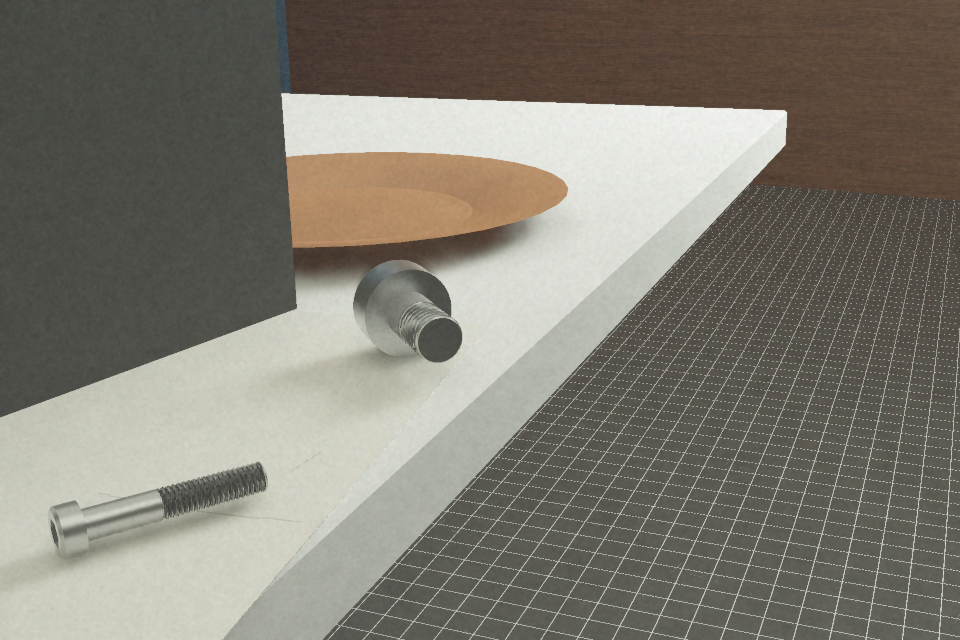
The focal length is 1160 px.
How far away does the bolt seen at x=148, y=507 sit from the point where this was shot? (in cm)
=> 27.2 centimetres.
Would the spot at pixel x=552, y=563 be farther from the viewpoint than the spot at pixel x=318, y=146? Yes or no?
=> Yes.
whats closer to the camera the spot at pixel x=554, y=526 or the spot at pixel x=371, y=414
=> The spot at pixel x=371, y=414.
